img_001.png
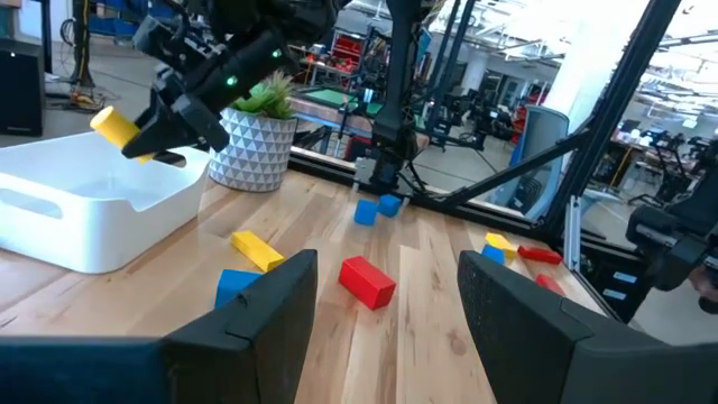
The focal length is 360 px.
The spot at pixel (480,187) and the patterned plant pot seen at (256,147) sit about four hundred forty-six millimetres from each other.
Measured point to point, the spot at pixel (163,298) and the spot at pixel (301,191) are three hundred sixty-three millimetres apart.
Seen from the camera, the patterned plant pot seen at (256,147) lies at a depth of five hundred seventy-eight millimetres.
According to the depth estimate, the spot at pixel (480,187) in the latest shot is seven hundred forty-two millimetres from the camera.
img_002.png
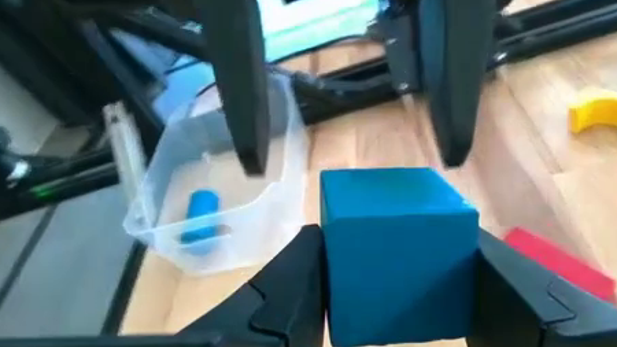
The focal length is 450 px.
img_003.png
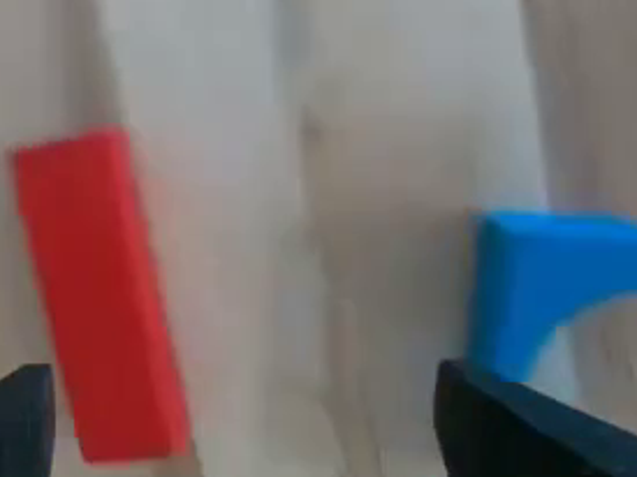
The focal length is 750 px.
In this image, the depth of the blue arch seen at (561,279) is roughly one hundred forty-four millimetres.
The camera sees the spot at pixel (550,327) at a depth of one hundred forty-six millimetres.
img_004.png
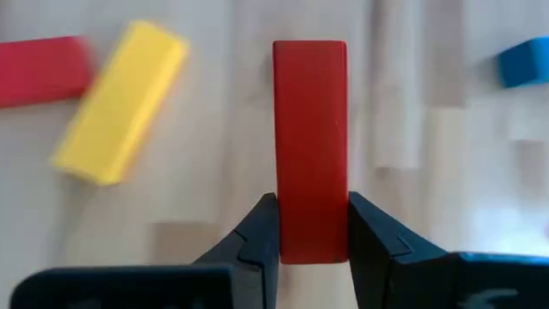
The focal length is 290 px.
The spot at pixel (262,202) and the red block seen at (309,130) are thirty millimetres apart.
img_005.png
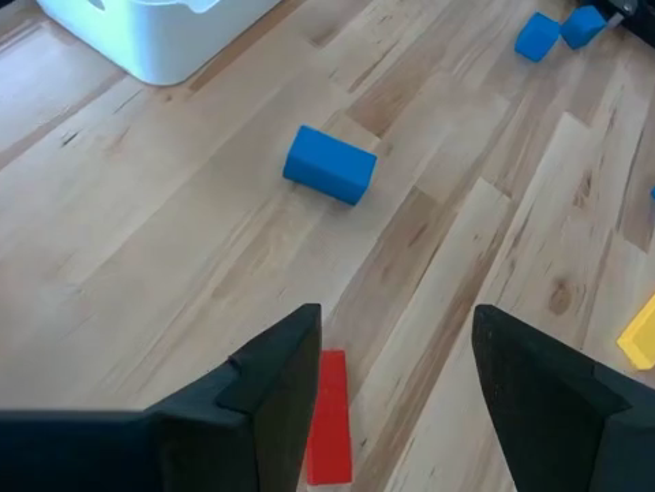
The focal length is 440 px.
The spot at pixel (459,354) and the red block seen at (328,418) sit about one hundred twelve millimetres from each other.
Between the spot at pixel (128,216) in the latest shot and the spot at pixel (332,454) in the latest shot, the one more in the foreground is the spot at pixel (332,454) in the latest shot.
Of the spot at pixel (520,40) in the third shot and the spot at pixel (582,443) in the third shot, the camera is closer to the spot at pixel (582,443) in the third shot.
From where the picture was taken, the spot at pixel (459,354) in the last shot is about three hundred eighteen millimetres away.
